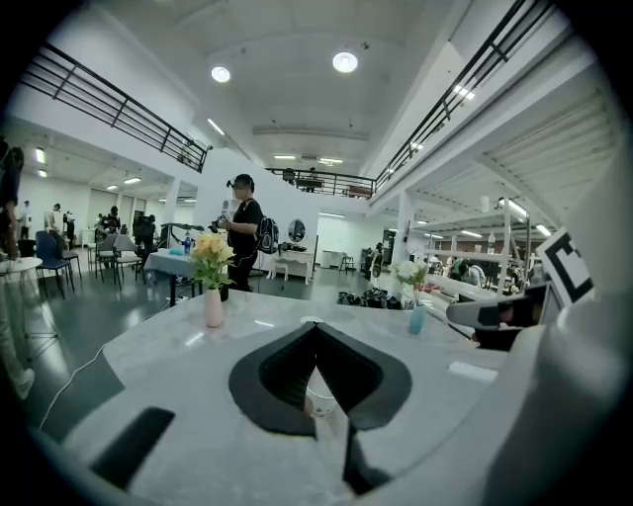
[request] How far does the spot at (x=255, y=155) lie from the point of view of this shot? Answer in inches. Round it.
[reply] Around 225 in.
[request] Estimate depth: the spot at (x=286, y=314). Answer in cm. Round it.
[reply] Around 57 cm.
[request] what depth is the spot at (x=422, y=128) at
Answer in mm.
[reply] Around 2292 mm.
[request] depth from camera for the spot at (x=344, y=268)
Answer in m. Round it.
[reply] Around 5.58 m.
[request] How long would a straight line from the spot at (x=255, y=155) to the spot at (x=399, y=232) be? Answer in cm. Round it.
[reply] Around 649 cm.
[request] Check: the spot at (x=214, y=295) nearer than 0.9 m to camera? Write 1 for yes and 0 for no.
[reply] 1
